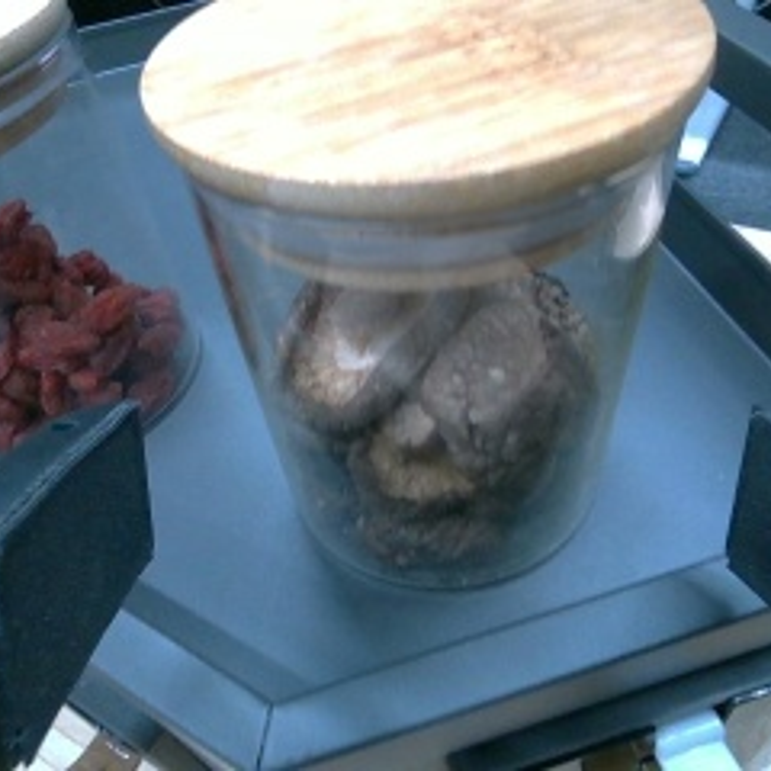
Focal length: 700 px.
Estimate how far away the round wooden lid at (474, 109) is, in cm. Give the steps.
Real size ≈ 5.7 cm
Opposite edges: (146, 109), (689, 109)
Size in pixels = 689 − 146 = 543 px
Distance from the camera = focal length × real size / size in pixels = 700 × 5.7 / 543 = 7.3 cm
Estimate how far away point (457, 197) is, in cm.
6.4
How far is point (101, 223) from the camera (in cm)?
13.5
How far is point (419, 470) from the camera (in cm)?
10.5
